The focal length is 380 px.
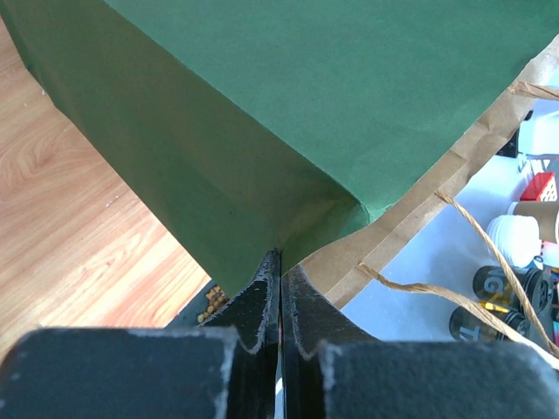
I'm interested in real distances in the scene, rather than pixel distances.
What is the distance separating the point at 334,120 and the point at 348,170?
16mm

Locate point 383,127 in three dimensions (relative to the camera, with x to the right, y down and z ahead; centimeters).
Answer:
(3.0, -2.3, 10.7)

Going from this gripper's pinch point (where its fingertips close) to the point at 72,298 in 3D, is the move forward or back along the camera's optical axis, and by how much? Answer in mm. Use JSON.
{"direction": "forward", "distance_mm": 150}

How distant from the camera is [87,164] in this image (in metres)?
0.297

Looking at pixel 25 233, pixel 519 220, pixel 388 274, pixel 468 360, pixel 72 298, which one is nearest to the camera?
pixel 468 360

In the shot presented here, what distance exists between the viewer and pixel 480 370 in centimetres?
3.2

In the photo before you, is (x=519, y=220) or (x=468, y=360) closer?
(x=468, y=360)

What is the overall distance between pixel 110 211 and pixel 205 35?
230mm

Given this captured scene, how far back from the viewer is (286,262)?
13.0cm

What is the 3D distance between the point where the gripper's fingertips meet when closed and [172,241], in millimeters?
219

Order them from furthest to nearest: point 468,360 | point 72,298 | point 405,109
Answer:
1. point 72,298
2. point 405,109
3. point 468,360

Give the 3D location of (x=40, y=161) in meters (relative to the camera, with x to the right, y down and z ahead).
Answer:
(-0.176, -0.035, 0.278)

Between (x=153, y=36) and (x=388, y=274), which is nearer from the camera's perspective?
(x=153, y=36)

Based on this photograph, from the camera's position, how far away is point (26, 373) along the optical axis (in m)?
0.031

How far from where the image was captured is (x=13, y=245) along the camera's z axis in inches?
10.76

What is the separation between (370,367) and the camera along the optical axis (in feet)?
0.104

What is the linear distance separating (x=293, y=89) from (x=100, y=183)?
0.243m

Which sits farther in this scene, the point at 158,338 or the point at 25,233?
the point at 25,233

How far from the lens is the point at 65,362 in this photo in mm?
32

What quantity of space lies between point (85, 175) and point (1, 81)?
8.2cm

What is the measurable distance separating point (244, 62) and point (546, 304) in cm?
74.1

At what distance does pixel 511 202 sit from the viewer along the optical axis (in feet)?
2.457

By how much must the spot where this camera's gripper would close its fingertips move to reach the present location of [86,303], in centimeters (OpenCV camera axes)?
(-15.7, 5.7, 15.7)

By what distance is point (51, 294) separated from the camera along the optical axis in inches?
11.46

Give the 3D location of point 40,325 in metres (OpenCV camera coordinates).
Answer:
(-0.183, 0.089, 0.288)

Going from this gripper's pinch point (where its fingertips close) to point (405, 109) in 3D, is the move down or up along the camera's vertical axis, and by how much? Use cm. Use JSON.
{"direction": "up", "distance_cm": 4.8}
